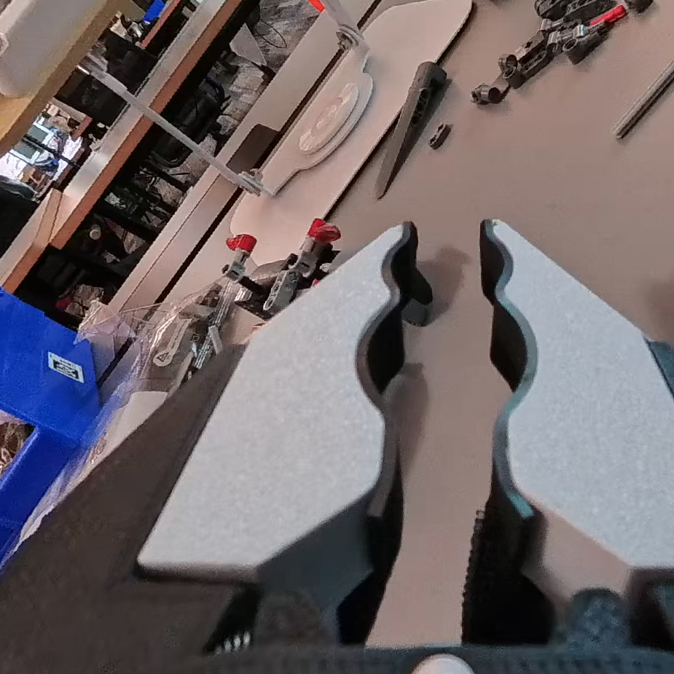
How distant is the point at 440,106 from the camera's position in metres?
0.324

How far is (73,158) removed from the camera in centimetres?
375.2

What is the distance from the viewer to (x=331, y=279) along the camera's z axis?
0.111m

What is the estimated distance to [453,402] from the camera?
0.681 ft

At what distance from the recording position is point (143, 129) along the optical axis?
1.693 meters

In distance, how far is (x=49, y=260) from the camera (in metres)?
1.890

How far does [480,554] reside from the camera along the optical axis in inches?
6.70

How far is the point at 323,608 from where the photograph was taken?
7.8cm

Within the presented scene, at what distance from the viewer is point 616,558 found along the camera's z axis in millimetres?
61
